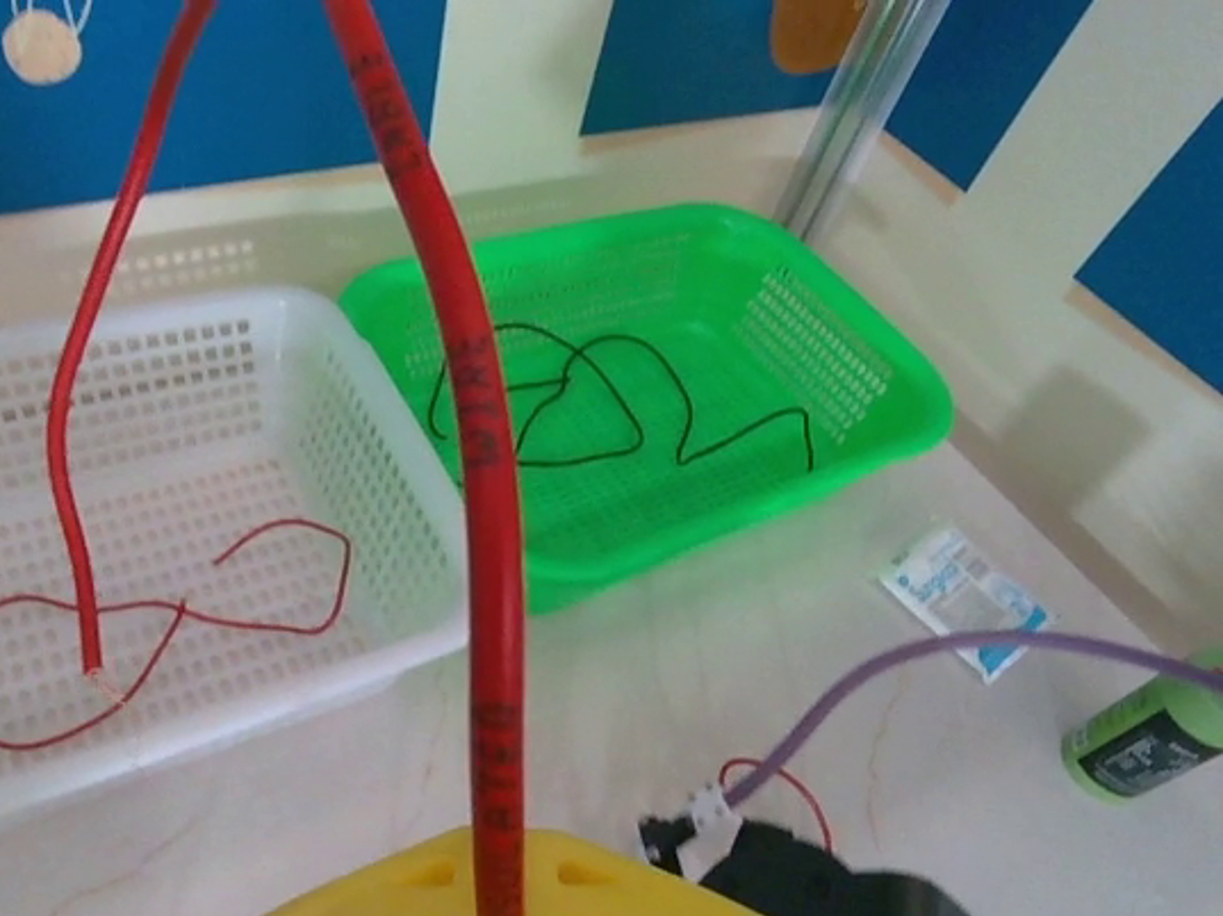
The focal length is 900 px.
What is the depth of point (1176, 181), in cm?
59.2
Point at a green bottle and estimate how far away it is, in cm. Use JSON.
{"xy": [1155, 734], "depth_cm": 49.4}
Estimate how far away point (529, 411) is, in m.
0.645
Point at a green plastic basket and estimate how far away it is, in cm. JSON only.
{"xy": [638, 472], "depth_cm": 63.1}
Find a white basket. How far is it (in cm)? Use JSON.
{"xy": [244, 411], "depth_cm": 56.3}
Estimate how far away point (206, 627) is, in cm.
49.7
